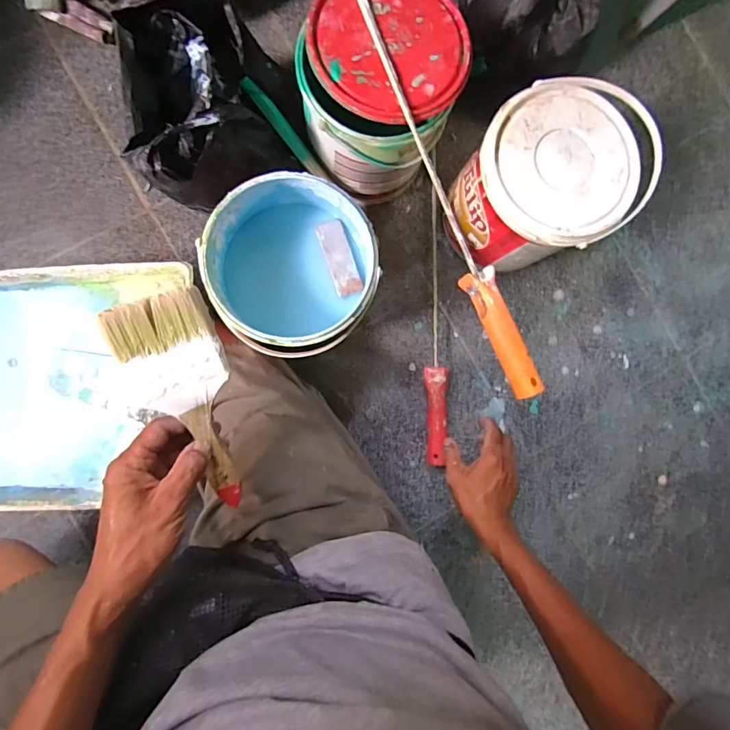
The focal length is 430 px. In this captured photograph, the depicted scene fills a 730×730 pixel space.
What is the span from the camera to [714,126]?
71.4 cm

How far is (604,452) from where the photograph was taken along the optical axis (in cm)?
68.6

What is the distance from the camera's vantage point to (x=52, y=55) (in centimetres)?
61.1

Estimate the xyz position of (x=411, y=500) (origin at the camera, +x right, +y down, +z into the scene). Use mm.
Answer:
(70, 201, 656)

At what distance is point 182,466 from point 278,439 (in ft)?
0.459

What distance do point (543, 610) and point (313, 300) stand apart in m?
0.409

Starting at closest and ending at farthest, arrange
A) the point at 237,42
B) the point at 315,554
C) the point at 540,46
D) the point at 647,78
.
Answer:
1. the point at 315,554
2. the point at 237,42
3. the point at 540,46
4. the point at 647,78

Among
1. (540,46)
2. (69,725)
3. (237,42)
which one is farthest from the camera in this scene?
(540,46)

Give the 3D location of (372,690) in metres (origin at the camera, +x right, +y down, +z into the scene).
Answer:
(0.005, 0.215, 0.296)

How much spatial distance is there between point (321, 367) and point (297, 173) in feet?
0.915

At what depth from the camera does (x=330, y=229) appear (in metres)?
0.533

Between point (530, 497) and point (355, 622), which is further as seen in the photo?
point (530, 497)

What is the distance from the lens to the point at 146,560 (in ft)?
0.967

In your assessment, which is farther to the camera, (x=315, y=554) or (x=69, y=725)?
(x=315, y=554)

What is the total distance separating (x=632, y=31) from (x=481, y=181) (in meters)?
0.495

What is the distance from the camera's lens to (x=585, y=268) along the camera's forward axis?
685 millimetres

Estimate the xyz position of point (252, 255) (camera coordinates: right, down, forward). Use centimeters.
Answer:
(-14.1, -13.8, 53.0)

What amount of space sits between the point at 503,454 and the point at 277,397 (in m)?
0.274

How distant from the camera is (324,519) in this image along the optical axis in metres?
0.415

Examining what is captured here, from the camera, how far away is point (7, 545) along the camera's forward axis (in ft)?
1.581

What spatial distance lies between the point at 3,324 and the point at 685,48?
3.777 ft

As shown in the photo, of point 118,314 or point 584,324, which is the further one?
point 584,324

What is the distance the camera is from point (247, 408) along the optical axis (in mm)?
468
